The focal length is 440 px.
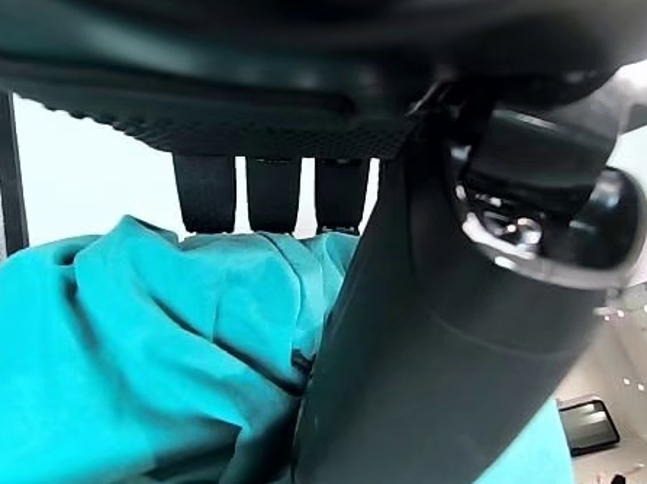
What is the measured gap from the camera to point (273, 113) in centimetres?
6.7

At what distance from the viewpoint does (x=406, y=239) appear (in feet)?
0.23

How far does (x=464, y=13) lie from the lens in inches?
2.06

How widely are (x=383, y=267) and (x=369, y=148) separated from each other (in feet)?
0.09

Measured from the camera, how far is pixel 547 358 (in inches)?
2.73

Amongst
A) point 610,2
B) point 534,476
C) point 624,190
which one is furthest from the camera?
point 534,476

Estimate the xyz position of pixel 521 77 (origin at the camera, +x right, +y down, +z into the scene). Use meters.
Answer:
(0.028, -0.023, 0.063)

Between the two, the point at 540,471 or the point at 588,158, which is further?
the point at 540,471

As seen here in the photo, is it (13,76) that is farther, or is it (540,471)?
(540,471)

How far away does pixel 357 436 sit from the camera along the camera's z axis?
3.25 inches

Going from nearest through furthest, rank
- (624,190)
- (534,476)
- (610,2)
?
(610,2)
(624,190)
(534,476)

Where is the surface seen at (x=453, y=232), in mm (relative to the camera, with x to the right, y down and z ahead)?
(19, -1, 64)

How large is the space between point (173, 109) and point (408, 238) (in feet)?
0.13

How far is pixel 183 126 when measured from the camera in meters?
0.08

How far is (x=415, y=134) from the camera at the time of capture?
7.2 centimetres

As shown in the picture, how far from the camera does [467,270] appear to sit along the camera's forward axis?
0.208 ft

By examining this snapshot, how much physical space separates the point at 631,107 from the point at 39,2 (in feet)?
0.29

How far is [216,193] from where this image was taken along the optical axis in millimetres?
128

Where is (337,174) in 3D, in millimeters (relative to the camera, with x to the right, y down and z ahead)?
(4, -20, 131)

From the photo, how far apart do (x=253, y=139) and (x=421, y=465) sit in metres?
0.07

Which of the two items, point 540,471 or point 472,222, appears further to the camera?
point 540,471
